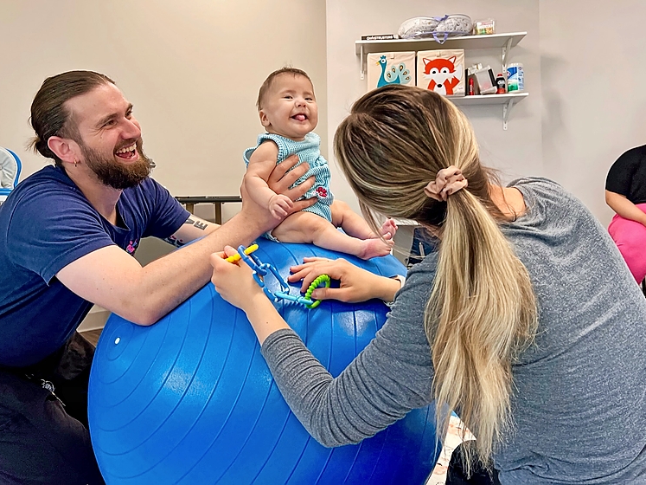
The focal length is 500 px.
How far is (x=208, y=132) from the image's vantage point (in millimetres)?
3894

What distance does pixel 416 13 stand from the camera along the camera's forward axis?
3.89m

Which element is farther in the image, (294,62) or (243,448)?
(294,62)

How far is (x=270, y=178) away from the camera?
4.39 ft

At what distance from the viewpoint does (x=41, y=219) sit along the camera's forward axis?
117 cm

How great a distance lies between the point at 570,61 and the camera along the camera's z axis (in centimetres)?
387

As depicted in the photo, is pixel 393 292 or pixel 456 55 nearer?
pixel 393 292

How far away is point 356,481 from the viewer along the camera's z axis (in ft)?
3.11

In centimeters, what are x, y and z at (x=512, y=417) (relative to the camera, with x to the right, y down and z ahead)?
(30, 28, 81)

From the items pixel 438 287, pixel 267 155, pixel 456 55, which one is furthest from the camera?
pixel 456 55

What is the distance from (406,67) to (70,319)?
2.94 m

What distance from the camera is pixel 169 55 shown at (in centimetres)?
366

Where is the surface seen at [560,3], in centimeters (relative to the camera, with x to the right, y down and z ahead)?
(182, -182, 385)

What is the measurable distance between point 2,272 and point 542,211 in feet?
4.11

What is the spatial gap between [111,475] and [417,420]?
2.20 feet

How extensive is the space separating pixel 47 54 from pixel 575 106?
3.71m

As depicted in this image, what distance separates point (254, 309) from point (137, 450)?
1.24ft

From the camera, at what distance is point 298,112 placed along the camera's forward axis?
1.41 metres

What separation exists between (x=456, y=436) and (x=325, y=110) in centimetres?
314

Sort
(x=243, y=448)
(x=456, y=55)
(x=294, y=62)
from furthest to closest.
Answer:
(x=294, y=62), (x=456, y=55), (x=243, y=448)

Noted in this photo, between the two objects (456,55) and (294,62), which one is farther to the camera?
(294,62)

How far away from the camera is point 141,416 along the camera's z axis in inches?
38.9

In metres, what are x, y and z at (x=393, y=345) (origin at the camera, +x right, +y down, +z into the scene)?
(0.11, 0.16, 0.79)
